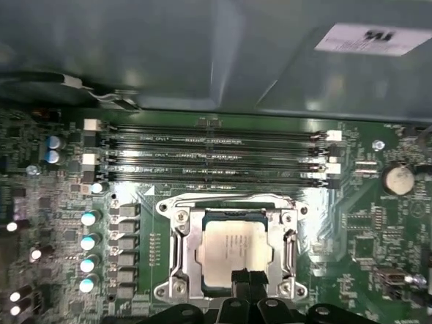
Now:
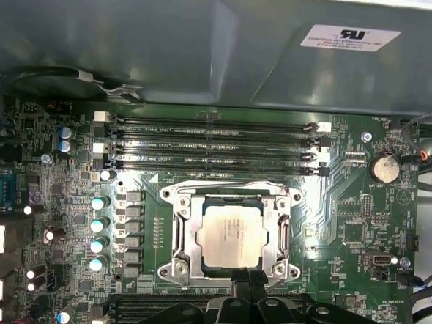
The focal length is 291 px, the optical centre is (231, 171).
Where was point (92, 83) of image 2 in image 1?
[81, 90]
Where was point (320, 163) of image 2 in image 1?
[329, 175]
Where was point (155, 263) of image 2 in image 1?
[151, 282]
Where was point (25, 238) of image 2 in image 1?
[10, 257]
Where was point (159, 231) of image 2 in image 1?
[155, 247]
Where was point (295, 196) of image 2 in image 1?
[302, 210]
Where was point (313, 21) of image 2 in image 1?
[335, 21]
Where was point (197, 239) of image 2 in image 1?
[196, 256]
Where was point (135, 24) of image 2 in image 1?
[124, 24]
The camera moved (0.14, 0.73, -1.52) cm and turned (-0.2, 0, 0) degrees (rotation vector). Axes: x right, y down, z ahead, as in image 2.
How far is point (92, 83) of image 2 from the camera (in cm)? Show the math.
In image 1: (81, 90)
Lens distortion: small
Without the rotation = (81, 90) rotated by (0.2, 0, 0) degrees = (81, 89)
Shift in x = 81 - 92 = -11 px
Pixels from centre = 81 - 231 = -150 px
Depth = (focal length · move right - pixels from centre · move ahead) / shift = (291 · 0.14 - (-150) · (-1.52)) / (-11) = (40.74 - 228) / (-11) = -187.26 / (-11) = 17.0 cm
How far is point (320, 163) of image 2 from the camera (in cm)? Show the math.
In image 1: (329, 175)
Lens distortion: small
Without the rotation = (329, 175) rotated by (0.2, 0, 0) degrees = (329, 174)
Shift in y = 174 - 163 = 11 px
Pixels from centre = 174 - 171 = 3 px
Depth = (focal length · move down - pixels from centre · move ahead) / shift = (291 · 0.73 - 3 · (-1.52)) / 11 = (212.43 - (-4.56)) / 11 = 216.99 / 11 = 19.7 cm
